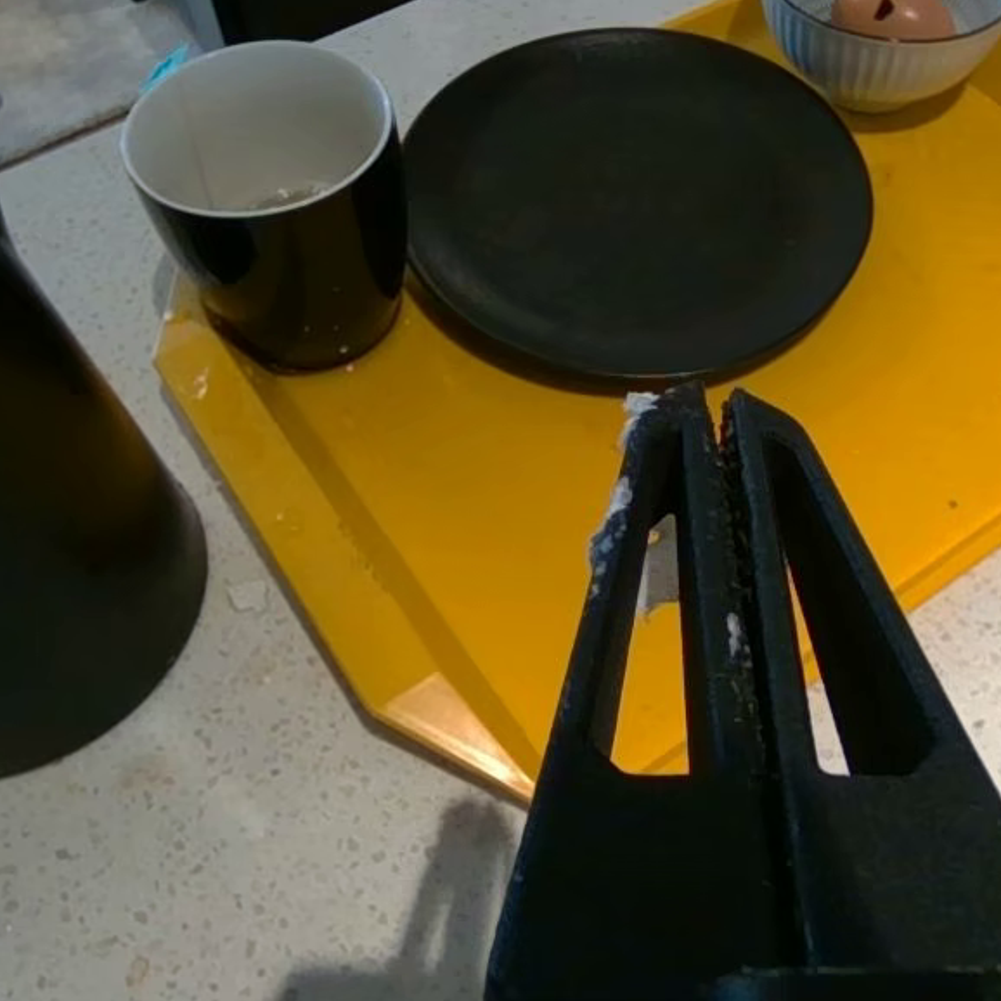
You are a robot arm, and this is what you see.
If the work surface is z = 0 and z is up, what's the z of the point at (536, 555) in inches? Approximately 0.0 inches.
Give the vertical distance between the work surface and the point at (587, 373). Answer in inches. Approximately 0.8 inches.
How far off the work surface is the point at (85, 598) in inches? Approximately 2.2 inches.
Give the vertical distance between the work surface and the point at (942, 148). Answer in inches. Approximately 0.0 inches.
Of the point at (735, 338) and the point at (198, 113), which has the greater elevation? The point at (198, 113).
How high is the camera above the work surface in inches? Approximately 14.1 inches.
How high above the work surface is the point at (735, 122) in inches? Approximately 0.7 inches.
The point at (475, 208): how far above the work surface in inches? Approximately 0.7 inches.
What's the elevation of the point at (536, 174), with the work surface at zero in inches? Approximately 0.7 inches.
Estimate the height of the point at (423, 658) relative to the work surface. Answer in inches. Approximately 1.1 inches.
